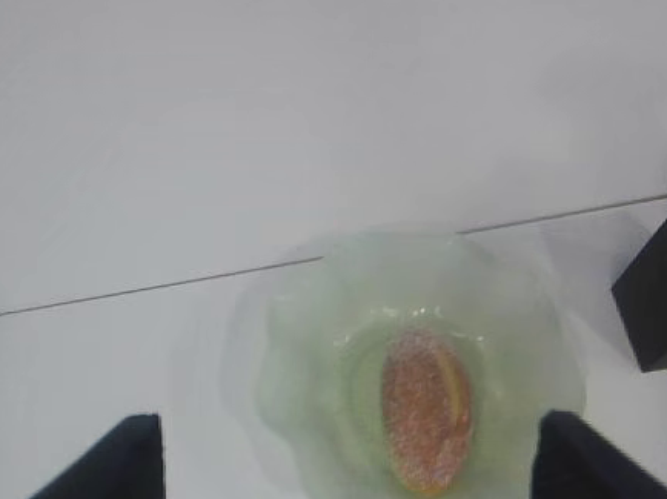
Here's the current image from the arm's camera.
If you measured the bread with a tape, what would you get along its longest side in m?
=> Approximately 0.110 meters.
What's the grasp width for the bread in m?
=> Approximately 0.057 meters.
